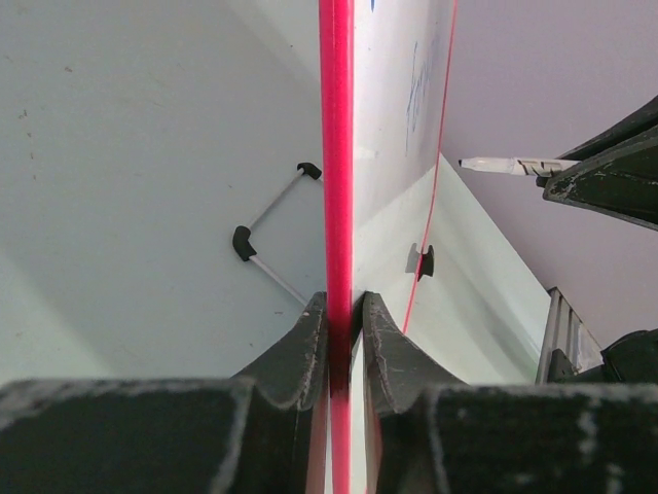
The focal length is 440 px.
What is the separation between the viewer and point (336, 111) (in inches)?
3.50

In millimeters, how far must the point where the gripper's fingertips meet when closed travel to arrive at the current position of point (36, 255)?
164

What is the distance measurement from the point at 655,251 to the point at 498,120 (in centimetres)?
32.8

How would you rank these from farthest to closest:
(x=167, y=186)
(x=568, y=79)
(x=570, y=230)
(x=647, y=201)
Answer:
1. (x=570, y=230)
2. (x=568, y=79)
3. (x=167, y=186)
4. (x=647, y=201)

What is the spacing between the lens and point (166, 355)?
235 millimetres

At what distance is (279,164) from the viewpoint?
398 millimetres

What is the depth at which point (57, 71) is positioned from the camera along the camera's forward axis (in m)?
0.290

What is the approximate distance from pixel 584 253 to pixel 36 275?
0.767 meters

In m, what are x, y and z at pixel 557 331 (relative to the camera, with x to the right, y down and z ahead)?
(0.343, 0.127, 0.641)

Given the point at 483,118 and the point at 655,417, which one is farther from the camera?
the point at 483,118

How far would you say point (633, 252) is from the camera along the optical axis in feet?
2.263

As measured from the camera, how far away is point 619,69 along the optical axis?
627 mm

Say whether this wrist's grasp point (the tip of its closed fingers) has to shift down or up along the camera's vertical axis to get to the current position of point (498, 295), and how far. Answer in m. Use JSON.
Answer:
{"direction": "down", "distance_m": 0.046}

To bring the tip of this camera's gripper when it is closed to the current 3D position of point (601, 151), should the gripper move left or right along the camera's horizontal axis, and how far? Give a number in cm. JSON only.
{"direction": "right", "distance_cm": 14.4}

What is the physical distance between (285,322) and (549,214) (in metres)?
0.603

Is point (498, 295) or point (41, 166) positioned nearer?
point (41, 166)

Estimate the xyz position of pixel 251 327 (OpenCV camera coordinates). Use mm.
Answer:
(-48, 51, 282)

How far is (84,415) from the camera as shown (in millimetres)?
34

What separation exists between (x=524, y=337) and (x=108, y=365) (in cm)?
51.1

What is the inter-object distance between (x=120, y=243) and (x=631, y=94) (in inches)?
28.20

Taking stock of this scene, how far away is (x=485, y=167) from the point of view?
25.3 centimetres

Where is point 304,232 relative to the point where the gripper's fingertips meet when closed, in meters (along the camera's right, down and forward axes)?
(-0.026, -0.032, 0.220)

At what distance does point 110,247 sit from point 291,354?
0.192m

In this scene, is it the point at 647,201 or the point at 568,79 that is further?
the point at 568,79

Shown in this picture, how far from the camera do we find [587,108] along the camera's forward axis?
2.168ft

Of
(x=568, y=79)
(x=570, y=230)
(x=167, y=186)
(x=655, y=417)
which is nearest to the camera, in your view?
(x=655, y=417)

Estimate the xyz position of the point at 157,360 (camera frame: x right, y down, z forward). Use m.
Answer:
(-0.087, 0.058, 0.230)
